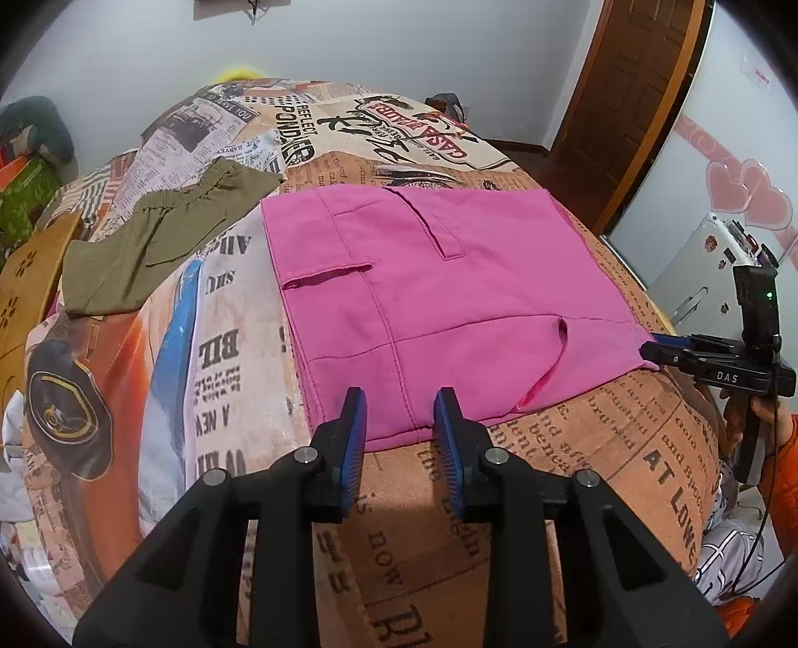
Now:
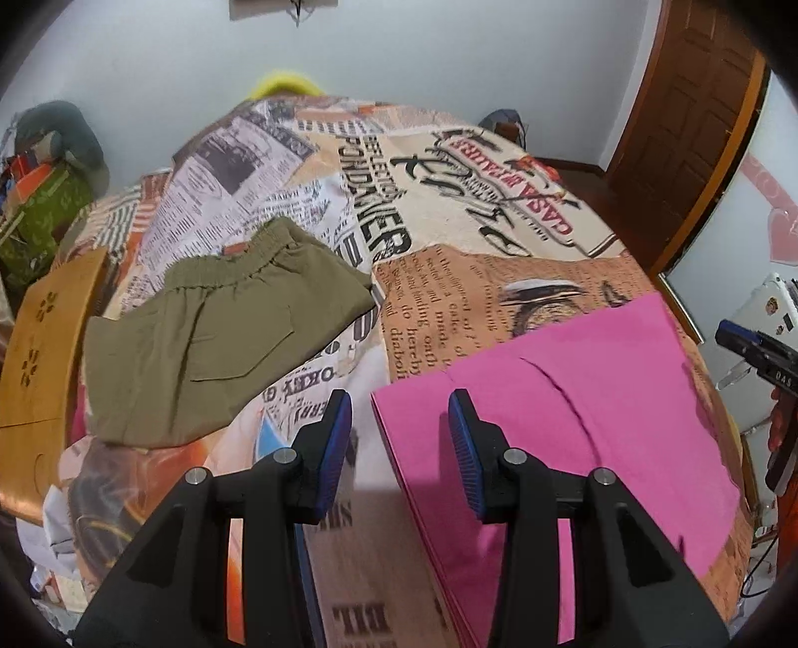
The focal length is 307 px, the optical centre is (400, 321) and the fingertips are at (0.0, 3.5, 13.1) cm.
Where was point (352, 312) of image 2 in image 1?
[265, 193]
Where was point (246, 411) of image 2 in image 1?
[181, 266]
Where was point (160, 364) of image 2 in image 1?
[123, 260]
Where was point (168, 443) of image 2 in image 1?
[120, 308]
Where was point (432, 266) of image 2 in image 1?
[326, 162]
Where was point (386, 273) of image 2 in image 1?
[293, 170]
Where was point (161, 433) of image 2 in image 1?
[116, 301]
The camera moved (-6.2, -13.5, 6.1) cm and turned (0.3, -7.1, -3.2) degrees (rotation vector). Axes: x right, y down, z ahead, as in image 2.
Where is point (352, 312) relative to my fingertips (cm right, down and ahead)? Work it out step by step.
In image 1: (265, 193)
Lens distortion: too large to triangulate
Depth by eye ≈ 24.8 cm
Right of the camera = (x - centre x) * depth / focal length = (352 - 400) * 24.8 / 307 = -3.9 cm
Down from the camera = (y - centre y) * depth / focal length = (312 - 321) * 24.8 / 307 = -0.7 cm
Offset = (right, down, depth) - fingertips = (-3.9, -0.7, 24.8) - (0.0, 3.5, 13.1) = (-3.9, -4.2, 11.7) cm
Is that point where the fingertips would close? no
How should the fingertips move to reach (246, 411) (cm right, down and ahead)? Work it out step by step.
In image 1: (181, 266)
Lens distortion: too large to triangulate
Depth by eye ≈ 20.6 cm
Right of the camera ≈ -11.8 cm
Down from the camera ≈ 6.9 cm
Offset = (right, down, depth) - fingertips = (-11.8, 6.9, 20.6) - (0.0, 3.5, 13.1) = (-11.8, 3.4, 7.5) cm
Is that point where the fingertips would close? no
